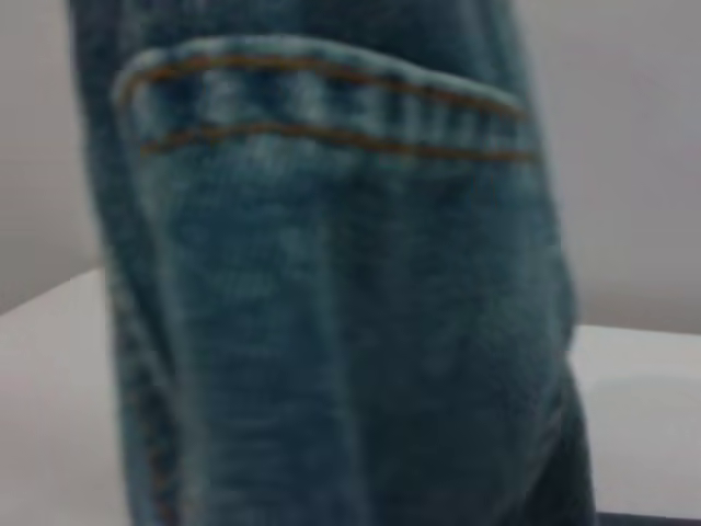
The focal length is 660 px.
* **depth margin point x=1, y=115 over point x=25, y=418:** 4 inches.
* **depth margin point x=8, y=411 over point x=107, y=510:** 5 inches.
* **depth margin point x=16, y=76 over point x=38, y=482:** 6 inches.
